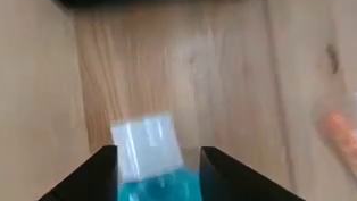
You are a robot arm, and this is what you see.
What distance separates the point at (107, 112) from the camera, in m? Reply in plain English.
Measured from the camera, the point at (107, 112) is 0.14 m away.
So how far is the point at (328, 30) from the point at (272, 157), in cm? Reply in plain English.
Between the point at (328, 30) and the point at (272, 157), the distance is 6 cm.
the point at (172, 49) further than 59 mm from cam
Yep.
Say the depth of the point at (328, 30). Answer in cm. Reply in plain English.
Along the camera's viewing axis, the point at (328, 30) is 16 cm out.
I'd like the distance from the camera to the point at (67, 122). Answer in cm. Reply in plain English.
The point at (67, 122) has a depth from the camera of 14 cm.
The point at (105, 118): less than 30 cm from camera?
Yep.
